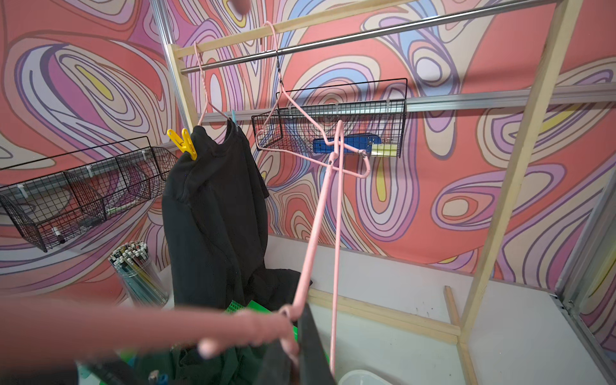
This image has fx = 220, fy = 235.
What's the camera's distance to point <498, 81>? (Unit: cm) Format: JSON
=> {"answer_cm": 47.7}
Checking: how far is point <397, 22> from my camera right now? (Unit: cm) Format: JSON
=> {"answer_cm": 51.6}
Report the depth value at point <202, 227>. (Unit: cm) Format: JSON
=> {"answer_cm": 36.3}
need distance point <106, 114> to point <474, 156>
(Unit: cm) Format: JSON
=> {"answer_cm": 103.4}
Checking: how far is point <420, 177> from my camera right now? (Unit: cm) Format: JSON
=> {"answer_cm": 62.5}
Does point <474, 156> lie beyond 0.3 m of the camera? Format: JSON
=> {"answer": true}
